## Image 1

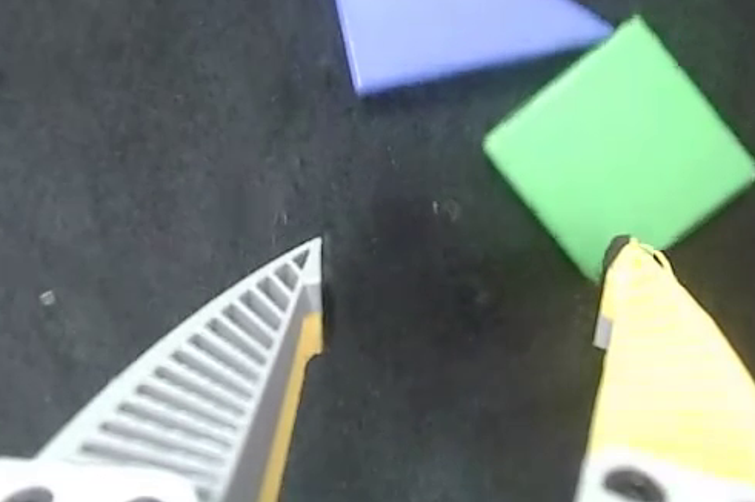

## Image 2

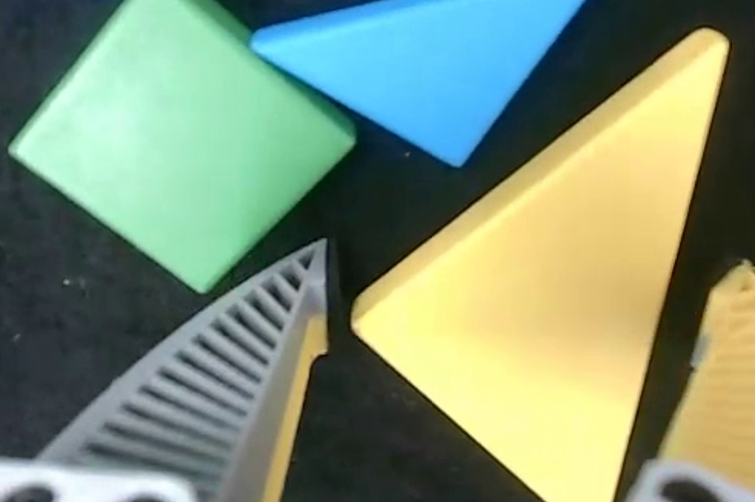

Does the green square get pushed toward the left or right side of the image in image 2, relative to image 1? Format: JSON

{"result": "left"}

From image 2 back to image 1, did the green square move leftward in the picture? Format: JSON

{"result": "no"}

